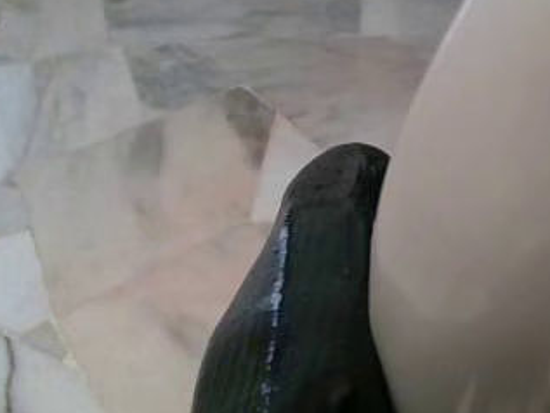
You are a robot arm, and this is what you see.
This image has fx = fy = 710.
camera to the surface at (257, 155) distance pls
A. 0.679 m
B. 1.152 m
B
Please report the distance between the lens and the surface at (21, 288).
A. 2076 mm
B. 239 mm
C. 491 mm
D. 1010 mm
D
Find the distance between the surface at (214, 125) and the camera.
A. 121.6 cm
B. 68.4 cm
A
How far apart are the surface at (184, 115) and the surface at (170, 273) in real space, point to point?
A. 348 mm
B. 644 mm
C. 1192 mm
A
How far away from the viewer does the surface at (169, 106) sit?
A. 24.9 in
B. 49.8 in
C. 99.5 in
B
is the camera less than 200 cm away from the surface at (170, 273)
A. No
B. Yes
B
